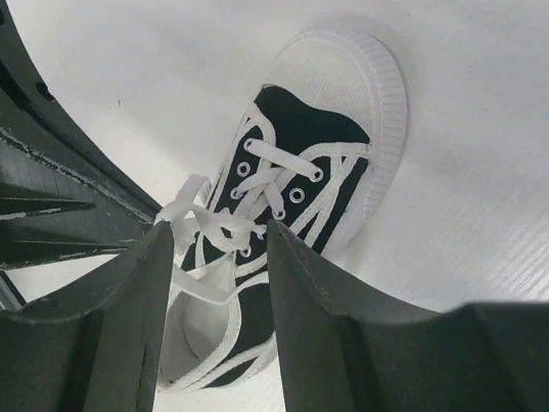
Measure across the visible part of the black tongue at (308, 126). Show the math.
Physical size ≈ 2.8 cm
Edge pixels: (296, 154), (317, 110)
Size in the image = √((317 − 296)² + (154 − 110)²) = 49 px
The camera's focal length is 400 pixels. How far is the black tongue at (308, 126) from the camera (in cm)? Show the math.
Distance from the camera = focal length × physical size ÷ size in the image = 400 × 2.8 ÷ 49 = 22.9 cm
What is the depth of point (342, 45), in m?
0.220
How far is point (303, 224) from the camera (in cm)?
22.5
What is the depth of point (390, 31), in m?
0.240
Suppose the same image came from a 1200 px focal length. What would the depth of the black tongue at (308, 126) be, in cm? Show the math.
Distance from the camera = focal length × physical size ÷ size in the image = 1200 × 2.8 ÷ 49 = 68.6 cm
